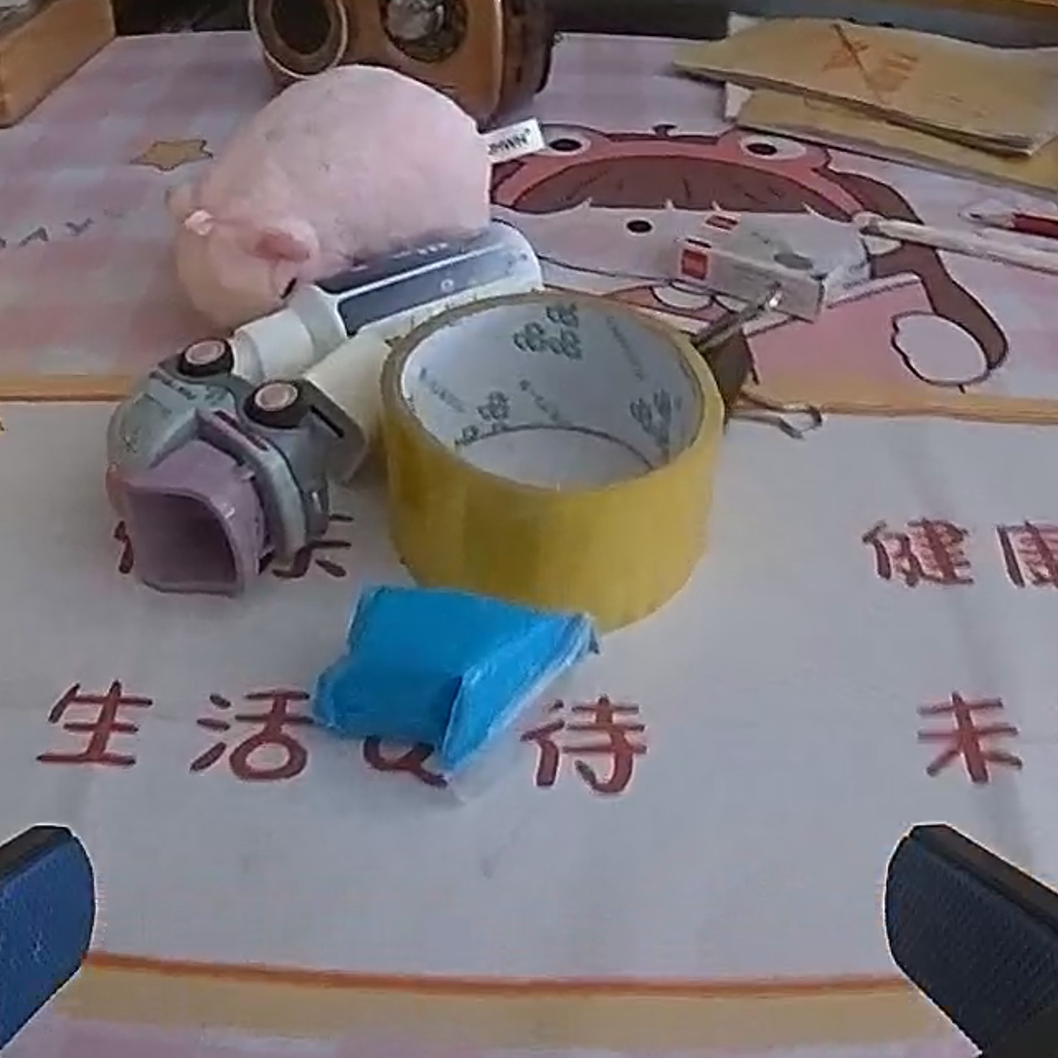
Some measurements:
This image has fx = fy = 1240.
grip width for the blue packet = 4.2 cm
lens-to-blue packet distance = 24.7 cm
